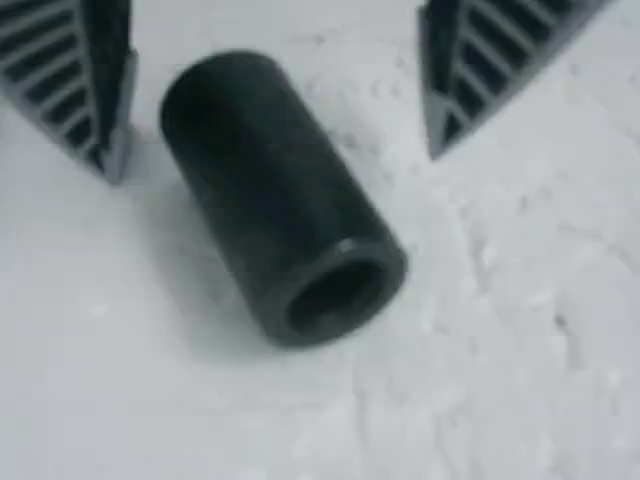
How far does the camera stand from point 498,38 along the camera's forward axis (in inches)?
2.70

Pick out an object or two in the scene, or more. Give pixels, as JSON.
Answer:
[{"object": "black sleeve", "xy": [281, 200]}]
